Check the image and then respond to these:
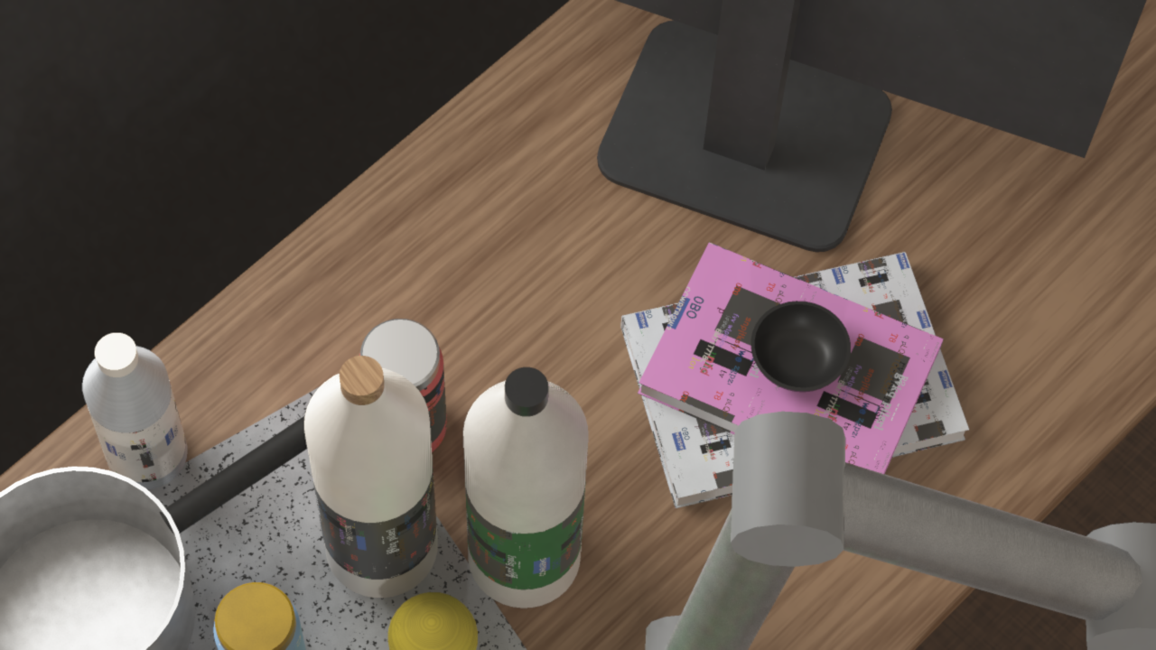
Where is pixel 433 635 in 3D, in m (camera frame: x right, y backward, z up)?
(-0.107, -1.943, -0.231)

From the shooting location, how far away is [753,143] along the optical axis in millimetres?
2162

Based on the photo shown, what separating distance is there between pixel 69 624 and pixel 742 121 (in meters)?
0.671

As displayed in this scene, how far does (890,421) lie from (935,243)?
0.635 feet

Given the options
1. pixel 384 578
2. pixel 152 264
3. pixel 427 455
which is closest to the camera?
pixel 427 455

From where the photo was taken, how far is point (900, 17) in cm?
197.9

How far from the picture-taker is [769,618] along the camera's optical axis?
202.7 centimetres

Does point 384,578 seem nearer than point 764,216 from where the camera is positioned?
Yes

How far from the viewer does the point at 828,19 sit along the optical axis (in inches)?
79.38

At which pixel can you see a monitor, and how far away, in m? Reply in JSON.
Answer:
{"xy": [834, 121], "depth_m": 2.217}

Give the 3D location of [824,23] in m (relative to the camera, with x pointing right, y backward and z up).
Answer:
(0.190, -2.023, 0.234)

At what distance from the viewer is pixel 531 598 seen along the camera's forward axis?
2.007m

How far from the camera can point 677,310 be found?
2.098 m

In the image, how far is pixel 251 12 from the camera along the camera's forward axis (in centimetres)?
228.0

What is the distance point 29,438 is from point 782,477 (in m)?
1.222

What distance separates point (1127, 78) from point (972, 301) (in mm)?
263

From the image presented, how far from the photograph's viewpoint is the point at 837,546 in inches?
58.68

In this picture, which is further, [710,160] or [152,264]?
[152,264]
